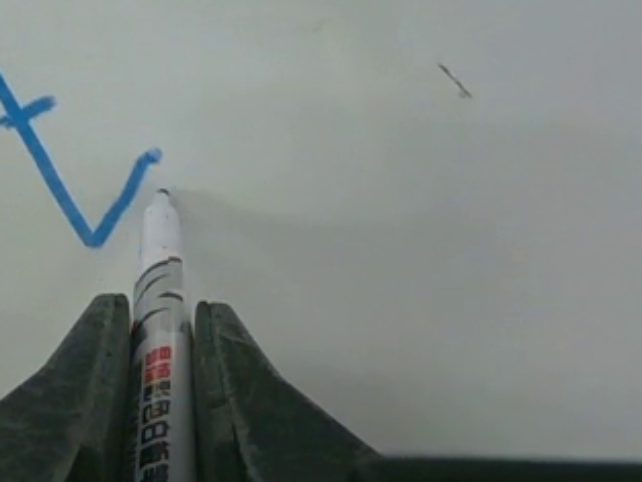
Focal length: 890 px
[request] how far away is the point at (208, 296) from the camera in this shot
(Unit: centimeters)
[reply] 20.9
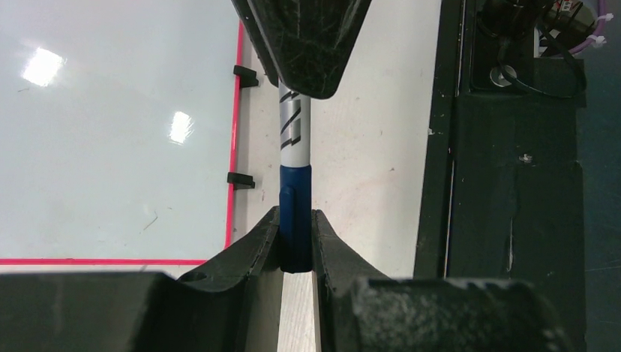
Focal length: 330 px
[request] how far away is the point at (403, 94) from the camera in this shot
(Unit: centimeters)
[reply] 42.1
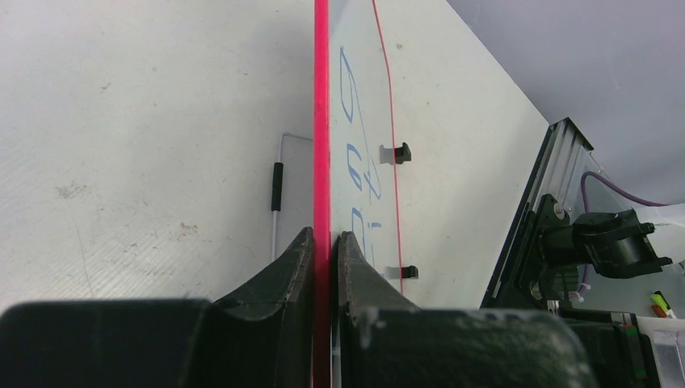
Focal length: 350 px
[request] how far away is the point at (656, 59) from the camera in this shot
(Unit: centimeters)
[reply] 56.8
